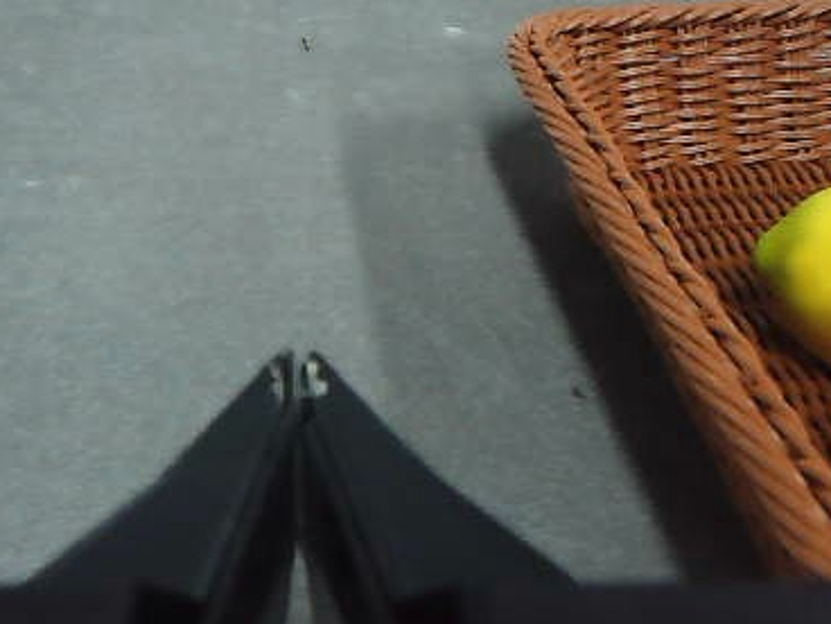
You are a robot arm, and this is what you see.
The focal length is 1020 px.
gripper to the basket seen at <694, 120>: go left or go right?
I'm going with right.
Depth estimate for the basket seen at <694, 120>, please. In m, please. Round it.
The camera is 0.40 m from the basket seen at <694, 120>.
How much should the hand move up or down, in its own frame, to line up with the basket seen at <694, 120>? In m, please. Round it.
For the arm to point straight at the basket seen at <694, 120>, its up/down shift in the gripper's own frame is 0.05 m down.
